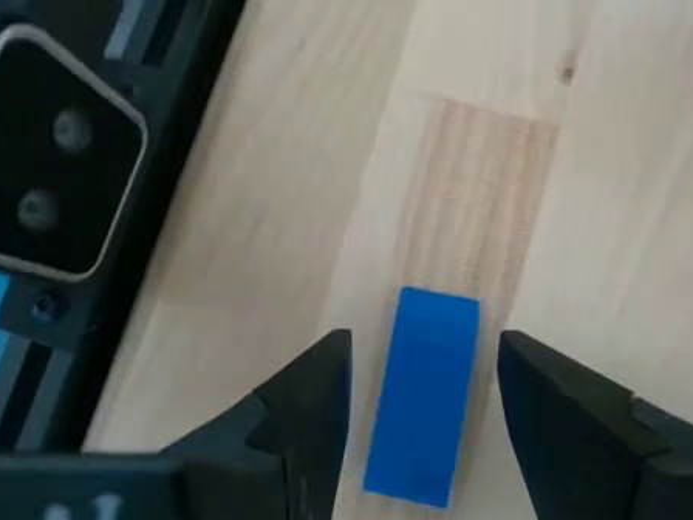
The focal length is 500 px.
The span of the blue eraser along its longest direction is 49 mm.
The distance from the camera to the blue eraser comes out to 118 mm.
The breadth of the blue eraser is about 20 mm.
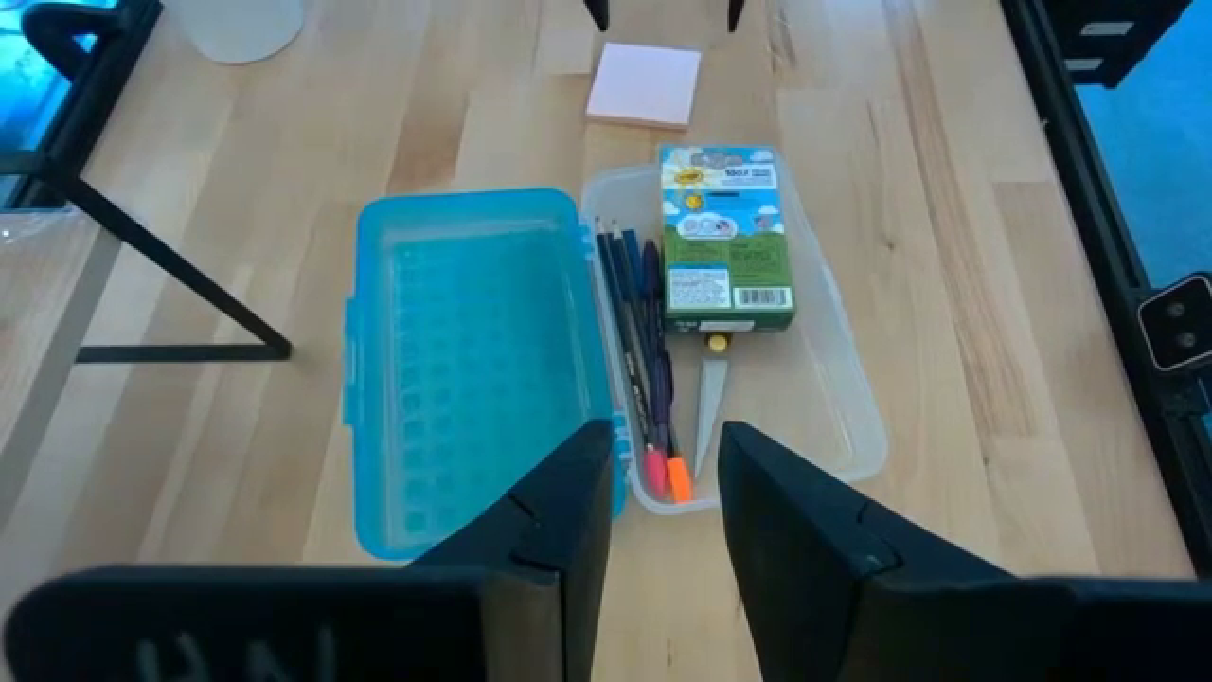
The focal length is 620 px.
The distance from the camera to the yellow-green crayon box comes out to 358 mm.
The breadth of the yellow-green crayon box is about 72 mm.
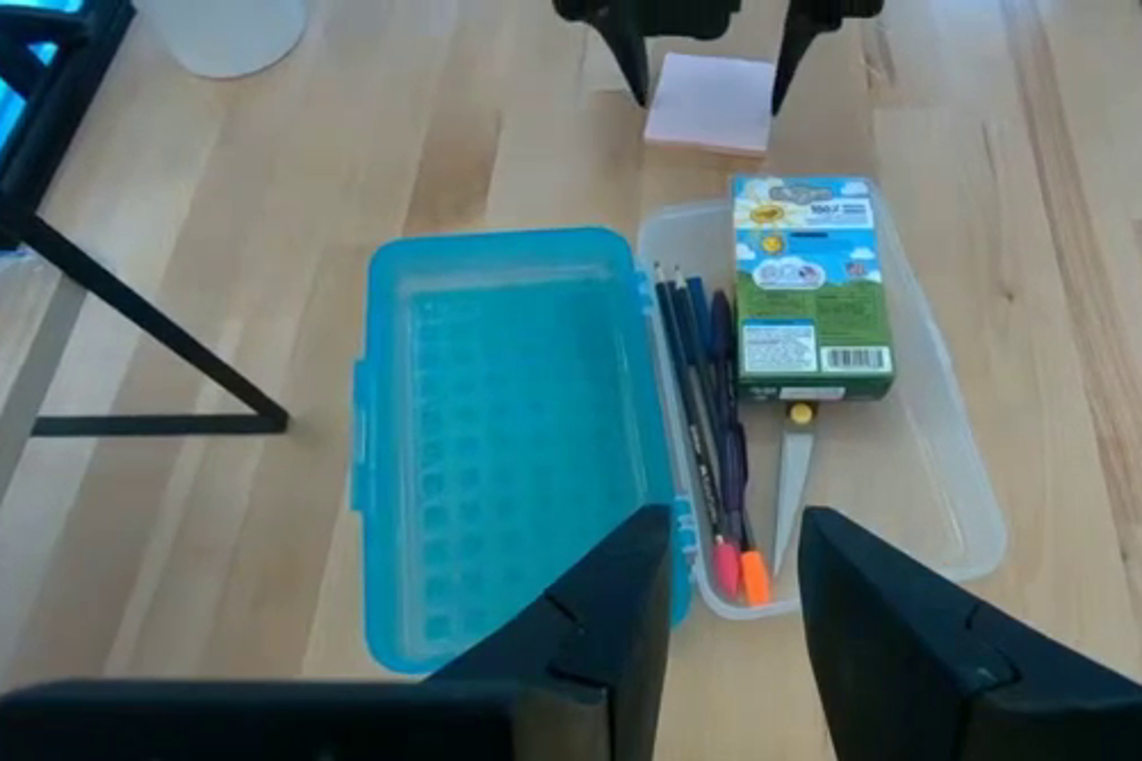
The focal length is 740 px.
The distance from the camera to the yellow-green crayon box comes out to 358 mm.
